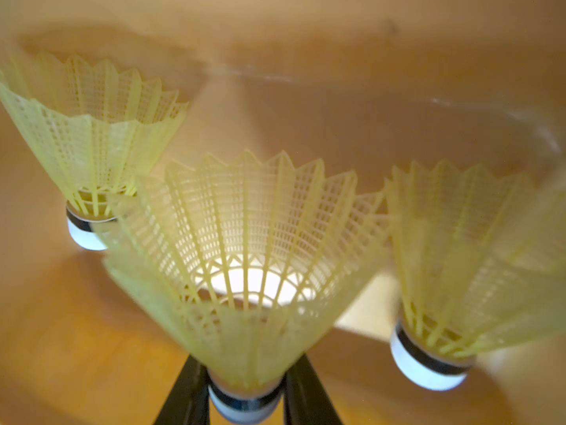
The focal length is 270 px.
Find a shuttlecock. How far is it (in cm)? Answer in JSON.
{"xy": [97, 121], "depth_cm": 8.1}
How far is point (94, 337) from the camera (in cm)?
14.7
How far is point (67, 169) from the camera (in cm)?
9.7
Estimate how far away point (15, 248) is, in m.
0.128
